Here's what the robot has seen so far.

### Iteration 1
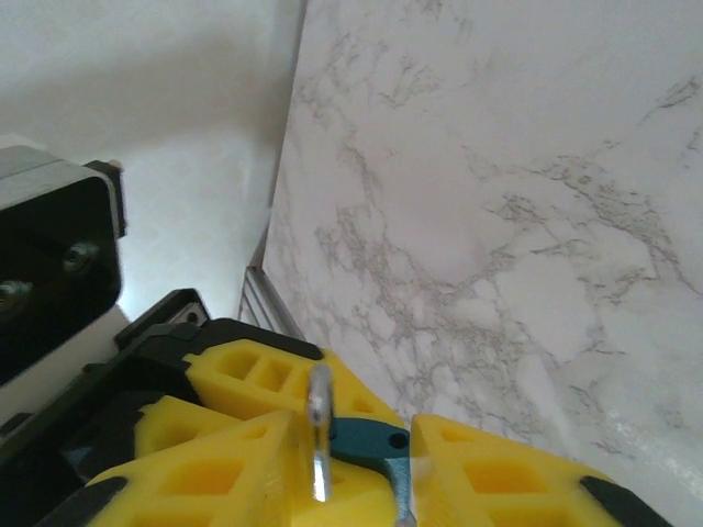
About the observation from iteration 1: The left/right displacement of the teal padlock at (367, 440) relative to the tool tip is 0.003 meters to the right.

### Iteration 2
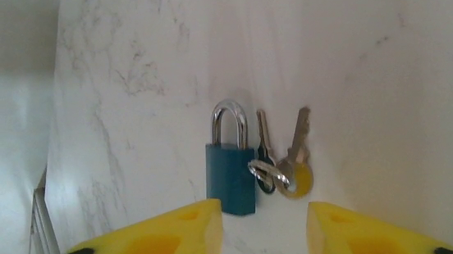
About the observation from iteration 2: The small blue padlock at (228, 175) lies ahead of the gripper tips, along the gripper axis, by 0.026 meters.
